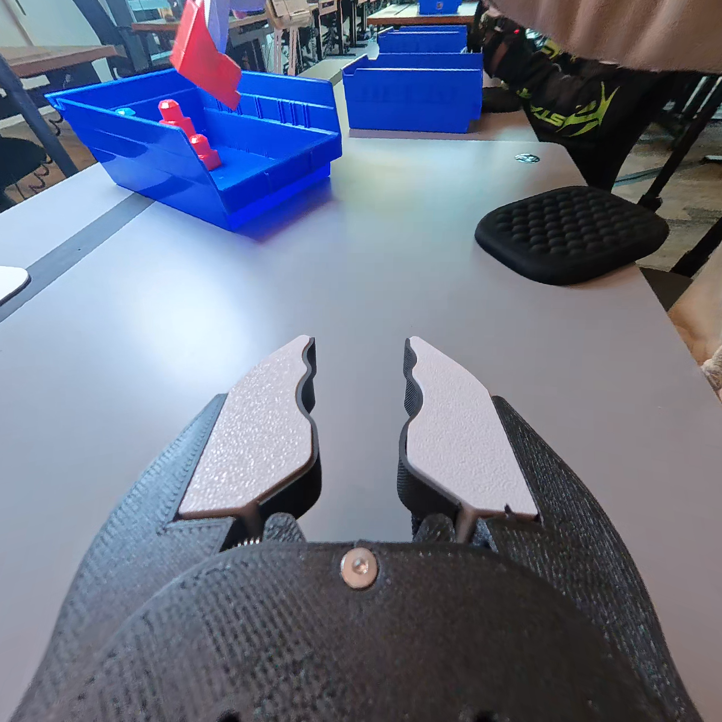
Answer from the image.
Q1. what's the real distance point (x=399, y=38) to point (x=134, y=432)
Give it in centimeters. No need to be exact. Write numbers in words.
A1. one hundred forty-one centimetres

Q2. what's the real distance the blue bin at (x=234, y=156) to point (x=125, y=399)
Give it in centimeters. No need to be exact. Write numbers in words.
A2. forty-six centimetres

Q3. what's the real distance point (x=486, y=460) to point (x=705, y=563)
Give it in centimeters. No need to be exact. Write numbers in words.
A3. seventeen centimetres

Q4. what's the real distance point (x=666, y=113) to point (x=234, y=107)
Give it in centimeters. No need to be exact. Write numbers in words.
A4. three hundred ninety-nine centimetres

